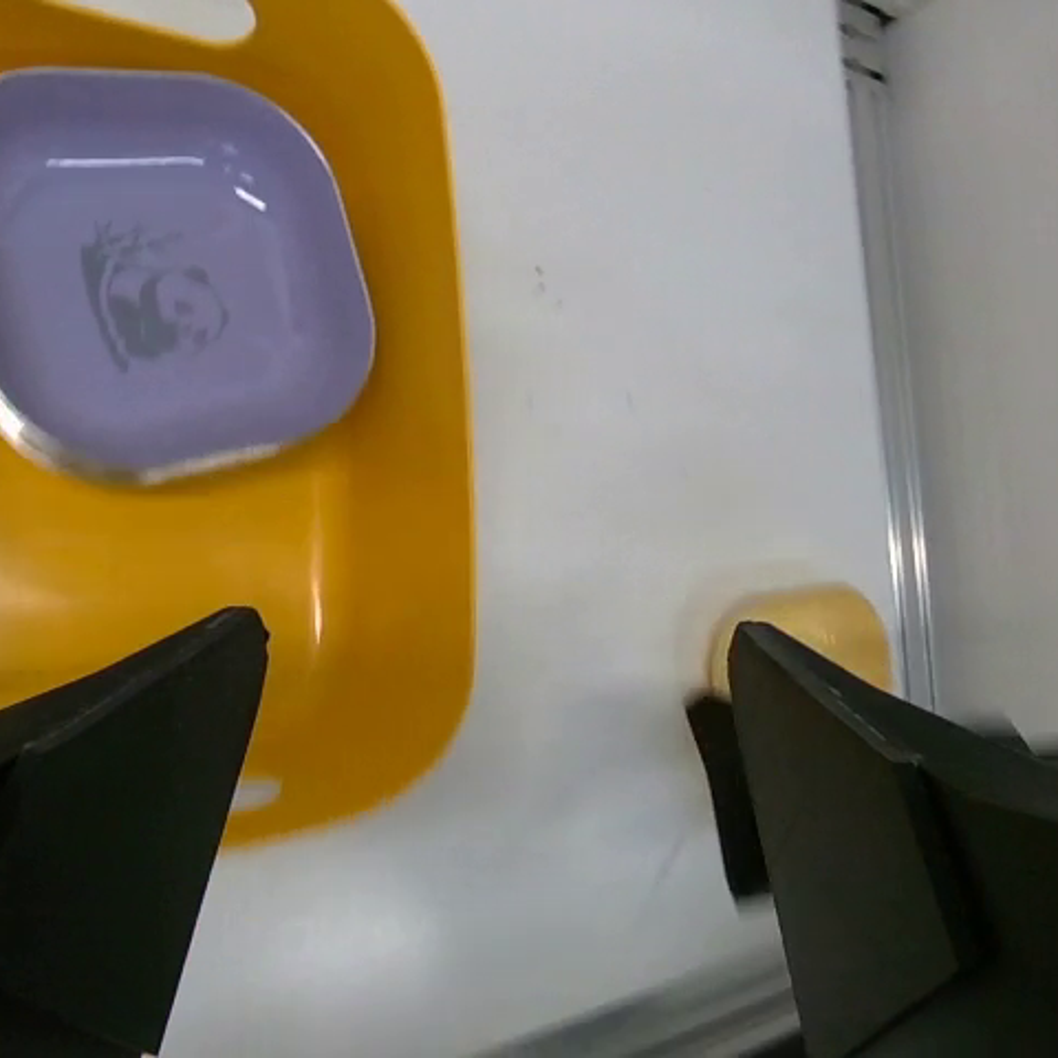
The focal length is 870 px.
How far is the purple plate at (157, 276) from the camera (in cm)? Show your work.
Real size ≈ 15.2 cm
Edge pixels: (100, 72), (207, 467)
Size in the image = √((207 − 100)² + (467 − 72)²) = 409 px
Distance from the camera = focal length × real size ÷ size in the image = 870 × 15.2 ÷ 409 = 32.3 cm
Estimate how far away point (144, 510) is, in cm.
36.5
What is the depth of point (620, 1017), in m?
0.47
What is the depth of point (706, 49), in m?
0.58
